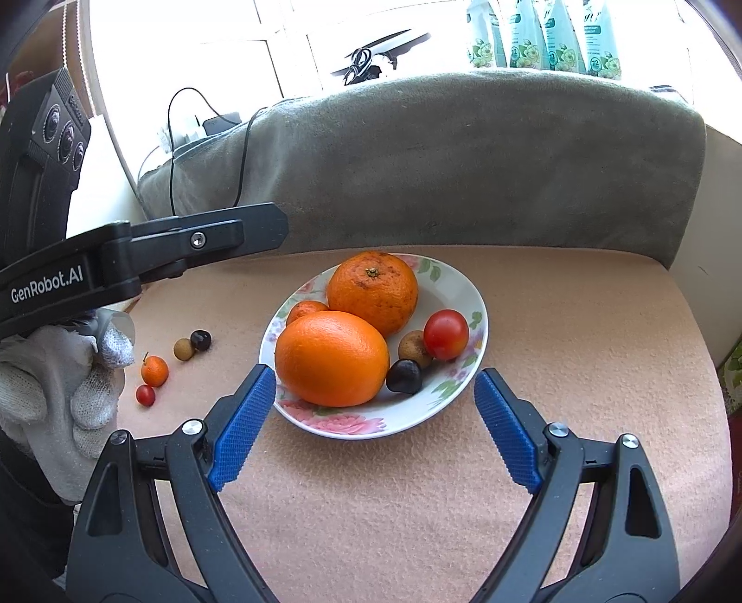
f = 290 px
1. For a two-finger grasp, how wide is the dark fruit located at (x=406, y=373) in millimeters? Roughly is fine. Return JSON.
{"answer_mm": 23}
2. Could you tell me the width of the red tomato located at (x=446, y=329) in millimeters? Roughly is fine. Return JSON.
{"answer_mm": 29}
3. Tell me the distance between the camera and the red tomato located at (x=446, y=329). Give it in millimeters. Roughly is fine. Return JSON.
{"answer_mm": 175}
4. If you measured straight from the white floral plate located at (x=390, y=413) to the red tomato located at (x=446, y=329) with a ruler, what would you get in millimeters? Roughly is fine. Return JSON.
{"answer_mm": 63}
